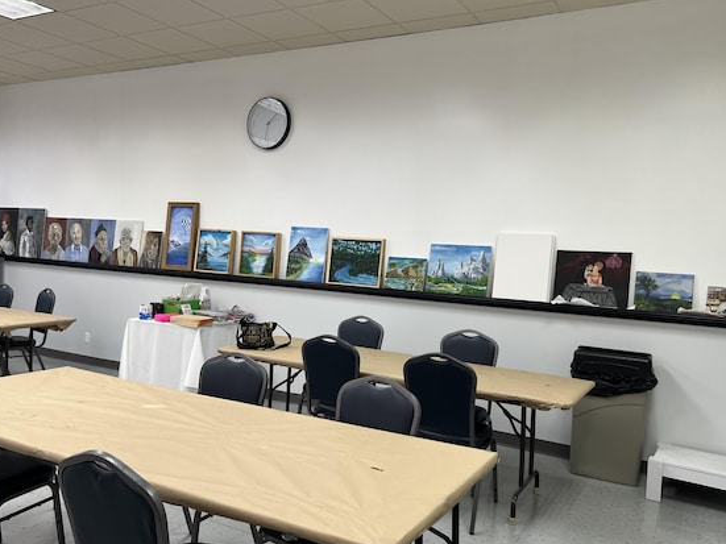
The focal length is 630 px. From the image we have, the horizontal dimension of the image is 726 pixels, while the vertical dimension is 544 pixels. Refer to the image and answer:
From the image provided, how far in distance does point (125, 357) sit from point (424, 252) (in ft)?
9.03

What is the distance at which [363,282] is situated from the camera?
17.7ft

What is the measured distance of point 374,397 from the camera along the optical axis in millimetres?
2726

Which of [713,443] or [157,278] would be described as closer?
[713,443]

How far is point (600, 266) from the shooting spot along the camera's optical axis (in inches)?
179

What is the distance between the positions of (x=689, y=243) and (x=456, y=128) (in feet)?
6.32

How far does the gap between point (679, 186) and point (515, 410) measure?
2034 mm

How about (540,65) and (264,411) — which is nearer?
(264,411)

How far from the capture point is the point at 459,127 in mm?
5086

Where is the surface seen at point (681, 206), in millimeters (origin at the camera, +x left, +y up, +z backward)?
(-2178, 450, -4328)

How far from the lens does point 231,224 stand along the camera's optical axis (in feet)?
20.4

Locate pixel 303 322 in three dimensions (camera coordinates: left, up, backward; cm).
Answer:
(54, -46, -569)

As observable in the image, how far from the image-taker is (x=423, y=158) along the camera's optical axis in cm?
524

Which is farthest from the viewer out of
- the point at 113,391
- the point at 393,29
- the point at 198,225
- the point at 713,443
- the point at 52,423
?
the point at 198,225

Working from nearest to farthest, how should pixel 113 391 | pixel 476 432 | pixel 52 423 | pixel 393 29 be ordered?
pixel 52 423
pixel 113 391
pixel 476 432
pixel 393 29

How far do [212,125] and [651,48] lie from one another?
13.3 ft

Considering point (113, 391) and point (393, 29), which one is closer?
point (113, 391)

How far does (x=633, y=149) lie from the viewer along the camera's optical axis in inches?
176

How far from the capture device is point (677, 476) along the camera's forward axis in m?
3.81

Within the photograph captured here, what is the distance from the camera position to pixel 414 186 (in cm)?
528

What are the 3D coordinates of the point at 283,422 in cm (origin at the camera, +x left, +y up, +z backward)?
(32, -62, -256)

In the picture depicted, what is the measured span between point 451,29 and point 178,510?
13.4 feet

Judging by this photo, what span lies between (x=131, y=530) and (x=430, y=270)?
148 inches
